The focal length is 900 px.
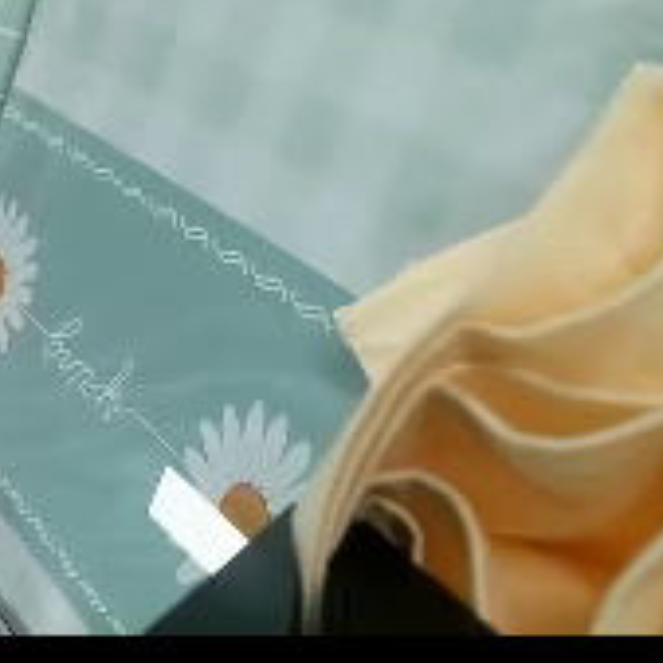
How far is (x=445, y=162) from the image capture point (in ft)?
1.30

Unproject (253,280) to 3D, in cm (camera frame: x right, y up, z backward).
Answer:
(-4.1, 2.7, -47.4)

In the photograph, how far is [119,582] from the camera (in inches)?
20.93

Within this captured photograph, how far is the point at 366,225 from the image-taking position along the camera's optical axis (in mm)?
424

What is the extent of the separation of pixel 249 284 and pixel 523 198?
6.50 inches

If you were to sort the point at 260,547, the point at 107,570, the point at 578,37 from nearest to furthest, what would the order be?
the point at 260,547 → the point at 578,37 → the point at 107,570

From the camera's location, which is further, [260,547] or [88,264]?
[88,264]

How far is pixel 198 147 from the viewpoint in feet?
1.68

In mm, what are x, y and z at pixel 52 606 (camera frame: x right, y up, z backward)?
(-181, -179, -577)

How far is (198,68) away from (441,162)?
0.19 meters

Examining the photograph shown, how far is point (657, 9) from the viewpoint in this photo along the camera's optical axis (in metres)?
0.34

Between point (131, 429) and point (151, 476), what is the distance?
0.03 metres

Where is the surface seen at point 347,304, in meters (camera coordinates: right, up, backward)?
(0.007, 0.013, -0.427)

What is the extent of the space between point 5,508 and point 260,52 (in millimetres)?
364

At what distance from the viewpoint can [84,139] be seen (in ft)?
1.94

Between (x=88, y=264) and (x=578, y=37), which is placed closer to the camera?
(x=578, y=37)

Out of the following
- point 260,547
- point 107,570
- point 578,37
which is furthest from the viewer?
point 107,570

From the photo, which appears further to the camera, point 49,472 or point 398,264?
point 49,472

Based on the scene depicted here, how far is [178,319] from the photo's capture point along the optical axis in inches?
20.18

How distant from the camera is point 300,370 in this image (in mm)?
445

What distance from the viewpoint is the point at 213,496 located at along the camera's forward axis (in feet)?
1.57

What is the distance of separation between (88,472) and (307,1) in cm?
31.0

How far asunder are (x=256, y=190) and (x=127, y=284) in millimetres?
120
